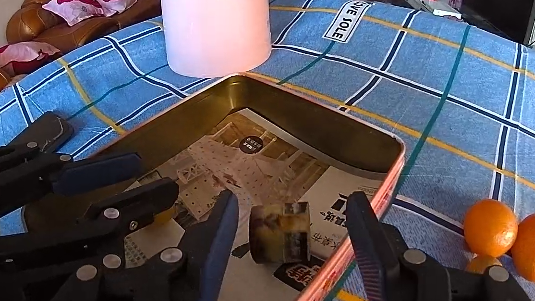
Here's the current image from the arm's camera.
(1) What width must the gripper clear to close on the brown mottled chunk? [m]
Solution: About 0.031 meters.
(2) Looking at this photo, what's the depth of the brown mottled chunk? [m]
Solution: About 0.138 meters.
